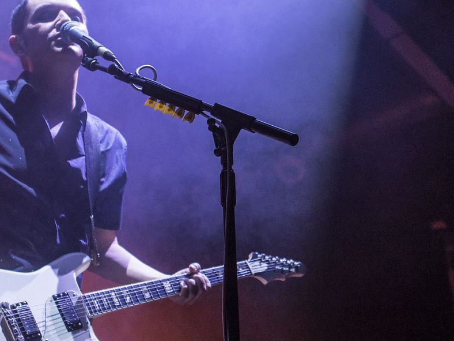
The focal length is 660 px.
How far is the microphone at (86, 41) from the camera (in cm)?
219.7
